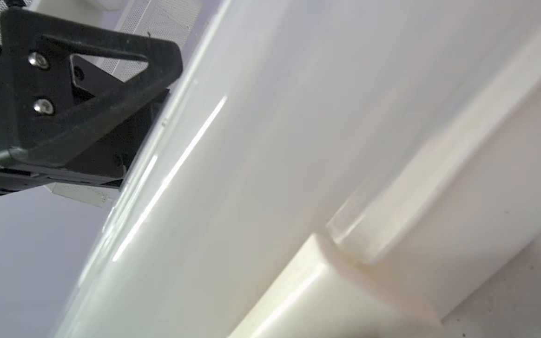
Which is farther away in this picture, point (238, 13) or point (108, 53)?
point (108, 53)
Compared with point (437, 53), is point (76, 39) closer to the camera?
no
Length of the straight line joining point (64, 42) and the latch at (306, 326)?
roughly 16.5 cm
Guess how far the latch at (306, 326) is from the lens.
roughly 8.4 cm
camera to point (64, 42) distance pls
roughly 16.5 cm
Between point (76, 39) and point (437, 53), how far is it?
roughly 16.5 cm
the depth at point (331, 183)?
roughly 7.8 cm
